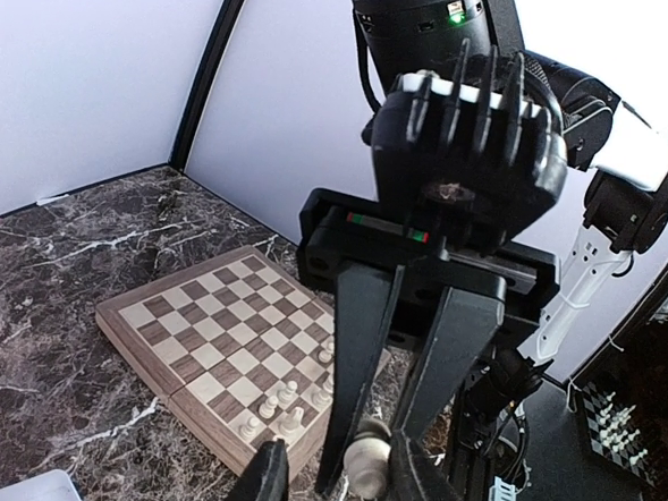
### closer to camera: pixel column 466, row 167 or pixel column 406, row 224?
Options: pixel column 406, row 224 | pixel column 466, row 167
pixel column 466, row 167

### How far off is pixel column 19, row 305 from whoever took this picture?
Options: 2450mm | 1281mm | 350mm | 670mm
350mm

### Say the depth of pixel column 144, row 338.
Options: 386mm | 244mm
386mm

